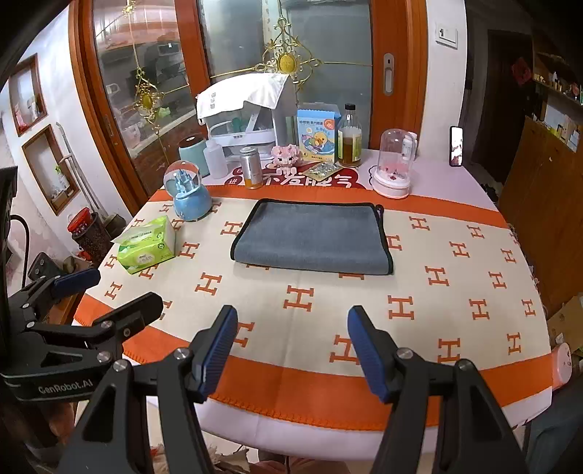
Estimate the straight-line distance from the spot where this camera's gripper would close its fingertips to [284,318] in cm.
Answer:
22.5

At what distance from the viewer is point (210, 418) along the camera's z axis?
23.8 cm

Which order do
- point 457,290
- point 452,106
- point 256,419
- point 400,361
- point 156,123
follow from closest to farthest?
1. point 400,361
2. point 256,419
3. point 457,290
4. point 452,106
5. point 156,123

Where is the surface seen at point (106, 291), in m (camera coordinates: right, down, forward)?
(-0.454, 0.099, 0.398)

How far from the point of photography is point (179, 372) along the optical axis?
0.225 ft

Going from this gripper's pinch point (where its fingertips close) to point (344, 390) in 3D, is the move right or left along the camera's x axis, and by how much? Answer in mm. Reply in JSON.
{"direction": "right", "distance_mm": 71}

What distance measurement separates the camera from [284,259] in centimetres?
39.4

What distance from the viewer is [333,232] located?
0.447 m

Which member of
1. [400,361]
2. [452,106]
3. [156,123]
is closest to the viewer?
[400,361]

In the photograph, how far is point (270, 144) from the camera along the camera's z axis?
66.9cm

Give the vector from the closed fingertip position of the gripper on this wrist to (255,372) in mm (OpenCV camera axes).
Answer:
(-55, 139, 158)

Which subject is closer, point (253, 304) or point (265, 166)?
point (253, 304)

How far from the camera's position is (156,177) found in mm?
1280

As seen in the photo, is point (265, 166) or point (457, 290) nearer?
point (457, 290)

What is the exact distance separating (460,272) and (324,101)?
71.2cm

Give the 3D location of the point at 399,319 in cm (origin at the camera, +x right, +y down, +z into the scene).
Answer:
(17.2, 11.0, 31.9)

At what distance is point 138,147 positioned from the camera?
1.058 metres

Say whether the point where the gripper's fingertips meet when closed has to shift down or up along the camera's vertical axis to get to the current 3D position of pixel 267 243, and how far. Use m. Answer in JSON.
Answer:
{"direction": "up", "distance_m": 0.052}

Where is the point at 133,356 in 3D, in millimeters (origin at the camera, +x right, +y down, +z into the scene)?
(-291, 193, 297)

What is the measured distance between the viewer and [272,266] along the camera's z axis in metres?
0.407

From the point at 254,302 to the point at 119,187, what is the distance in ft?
4.497

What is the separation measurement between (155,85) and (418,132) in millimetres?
1151

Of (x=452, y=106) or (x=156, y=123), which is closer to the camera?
(x=452, y=106)

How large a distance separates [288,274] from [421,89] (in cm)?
75.3

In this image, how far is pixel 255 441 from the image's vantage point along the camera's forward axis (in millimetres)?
216

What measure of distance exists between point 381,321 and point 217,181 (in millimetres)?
602

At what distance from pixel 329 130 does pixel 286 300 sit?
50.8cm
